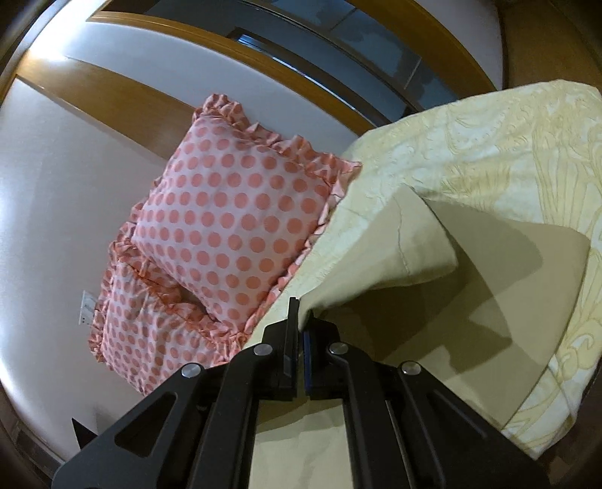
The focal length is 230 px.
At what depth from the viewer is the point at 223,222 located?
390mm

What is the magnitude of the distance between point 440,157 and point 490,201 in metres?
0.093

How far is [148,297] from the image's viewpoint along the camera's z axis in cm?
47.4

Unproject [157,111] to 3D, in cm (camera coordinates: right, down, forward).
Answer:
(-38.0, -35.6, 45.4)

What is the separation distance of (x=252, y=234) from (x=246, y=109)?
35.5 centimetres

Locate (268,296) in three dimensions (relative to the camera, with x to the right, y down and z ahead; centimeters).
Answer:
(-5.9, 9.6, 42.0)

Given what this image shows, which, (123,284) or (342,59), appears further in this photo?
(342,59)

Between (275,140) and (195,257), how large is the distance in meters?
0.295

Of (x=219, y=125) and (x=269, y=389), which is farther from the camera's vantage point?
(x=219, y=125)

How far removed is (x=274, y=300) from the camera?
1.319ft

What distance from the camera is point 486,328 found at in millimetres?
86

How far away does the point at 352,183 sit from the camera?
0.352 meters

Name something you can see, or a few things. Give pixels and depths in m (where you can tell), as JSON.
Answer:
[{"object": "khaki pants", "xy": [421, 245]}, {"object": "polka-dot pillows", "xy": [233, 226], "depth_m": 0.388}, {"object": "yellow bedspread", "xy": [508, 151]}]

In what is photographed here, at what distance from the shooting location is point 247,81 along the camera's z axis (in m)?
0.494

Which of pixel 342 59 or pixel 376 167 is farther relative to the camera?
pixel 342 59

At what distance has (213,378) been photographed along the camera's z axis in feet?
0.217

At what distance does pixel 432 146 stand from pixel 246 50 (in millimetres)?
598

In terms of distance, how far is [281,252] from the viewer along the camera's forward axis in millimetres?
398
